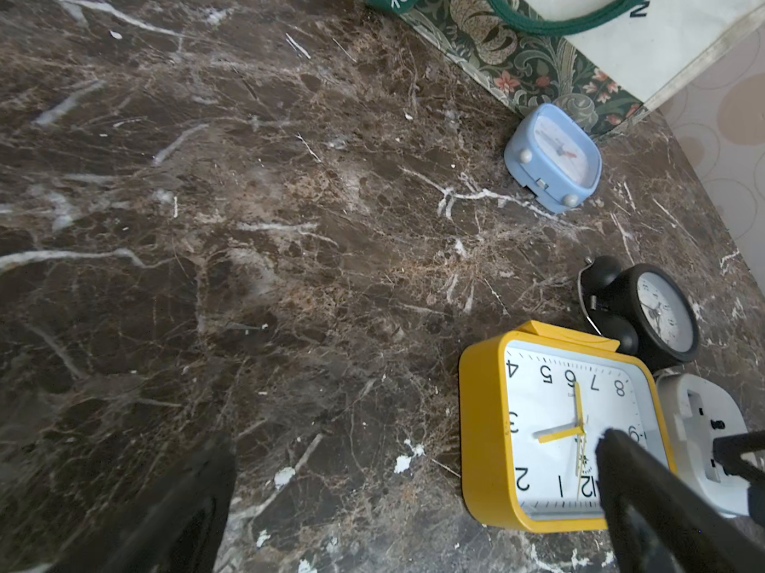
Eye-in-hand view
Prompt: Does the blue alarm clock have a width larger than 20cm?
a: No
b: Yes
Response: a: No

